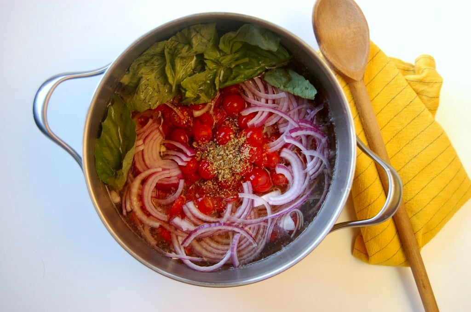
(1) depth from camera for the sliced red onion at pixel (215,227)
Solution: The sliced red onion at pixel (215,227) sits 42.0cm from the camera.
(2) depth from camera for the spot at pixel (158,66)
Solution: The spot at pixel (158,66) sits 39.0cm from the camera.
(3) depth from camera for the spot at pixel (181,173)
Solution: The spot at pixel (181,173) sits 42.6cm from the camera.
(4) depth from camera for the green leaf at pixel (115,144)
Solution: The green leaf at pixel (115,144) sits 38.8cm from the camera.
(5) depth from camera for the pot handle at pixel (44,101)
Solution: The pot handle at pixel (44,101) sits 34.4cm from the camera.
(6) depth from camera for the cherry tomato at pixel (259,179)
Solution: The cherry tomato at pixel (259,179) sits 42.6cm from the camera.
